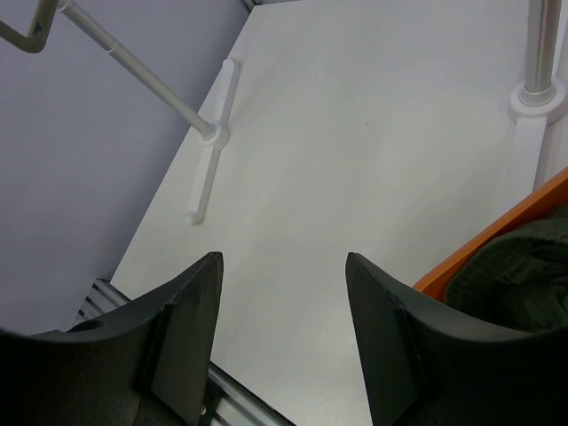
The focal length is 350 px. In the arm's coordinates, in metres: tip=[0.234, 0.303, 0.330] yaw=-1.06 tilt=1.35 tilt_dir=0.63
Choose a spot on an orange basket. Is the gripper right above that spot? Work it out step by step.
Orange basket: pixel (551, 195)
Where the gripper would land: (422, 336)
Error right in the picture ≈ 0.131 m
Error up in the picture ≈ 0.071 m
Picture right, in the arm's axes = (cos(yaw), sin(yaw)) = (cos(-1.06), sin(-1.06)) = (0.489, -0.872)
Picture up, in the arm's axes = (-sin(yaw), cos(yaw)) = (0.872, 0.489)
Move = error right × picture right + error up × picture up = 0.131 × (0.489, -0.872) + 0.071 × (0.872, 0.489) = (0.126, -0.080) m
Target = tip + move = (0.234, 0.303) + (0.126, -0.080) = (0.360, 0.223) m
Length of the move = √(0.126² + (-0.080)²) = 0.149 m
Lined up (within 0.02 m)? 0.149 ≥ 0.02, so no
